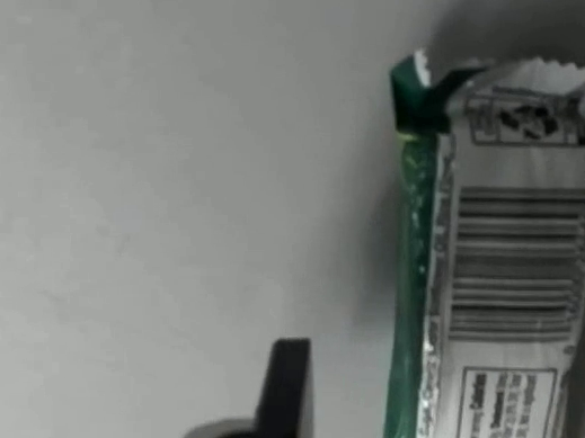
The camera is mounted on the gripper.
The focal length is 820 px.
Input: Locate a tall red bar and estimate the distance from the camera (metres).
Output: No tall red bar visible.
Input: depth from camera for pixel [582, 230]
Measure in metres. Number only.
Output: 0.153
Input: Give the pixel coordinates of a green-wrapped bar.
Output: [501, 300]
